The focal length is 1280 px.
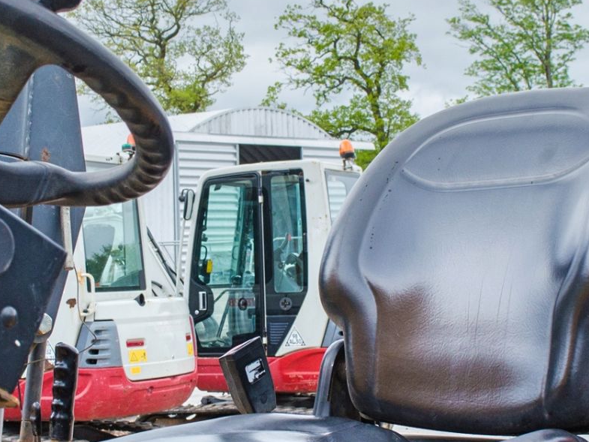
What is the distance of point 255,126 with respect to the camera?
2095 cm

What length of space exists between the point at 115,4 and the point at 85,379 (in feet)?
80.4

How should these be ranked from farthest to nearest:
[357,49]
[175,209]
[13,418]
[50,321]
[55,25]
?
[357,49] → [175,209] → [13,418] → [50,321] → [55,25]

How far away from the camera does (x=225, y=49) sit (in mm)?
32355

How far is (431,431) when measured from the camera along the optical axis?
2303 millimetres

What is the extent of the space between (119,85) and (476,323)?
0.93m

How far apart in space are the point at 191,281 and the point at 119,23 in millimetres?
21685

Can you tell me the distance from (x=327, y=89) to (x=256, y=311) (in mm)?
18253

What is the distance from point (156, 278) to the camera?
382 inches

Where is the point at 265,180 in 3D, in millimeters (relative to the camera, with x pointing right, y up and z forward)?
(-242, 341, 10757)

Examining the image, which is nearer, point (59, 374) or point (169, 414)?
point (59, 374)

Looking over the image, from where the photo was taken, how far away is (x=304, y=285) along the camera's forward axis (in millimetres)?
10472

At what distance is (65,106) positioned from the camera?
2041mm

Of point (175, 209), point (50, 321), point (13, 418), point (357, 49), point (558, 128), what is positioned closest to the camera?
point (50, 321)

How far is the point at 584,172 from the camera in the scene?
2127 mm

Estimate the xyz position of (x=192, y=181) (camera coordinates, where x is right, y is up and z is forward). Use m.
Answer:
(-1.46, 0.57, 18.22)

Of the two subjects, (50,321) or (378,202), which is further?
(378,202)

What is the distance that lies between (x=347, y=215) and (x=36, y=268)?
3.79 feet

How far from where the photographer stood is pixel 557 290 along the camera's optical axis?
2049 millimetres

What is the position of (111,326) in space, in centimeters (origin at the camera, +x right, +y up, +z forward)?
(-125, -72, 864)

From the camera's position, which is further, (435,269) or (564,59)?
(564,59)

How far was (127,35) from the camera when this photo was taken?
3147 centimetres

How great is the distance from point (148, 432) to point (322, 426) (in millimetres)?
304
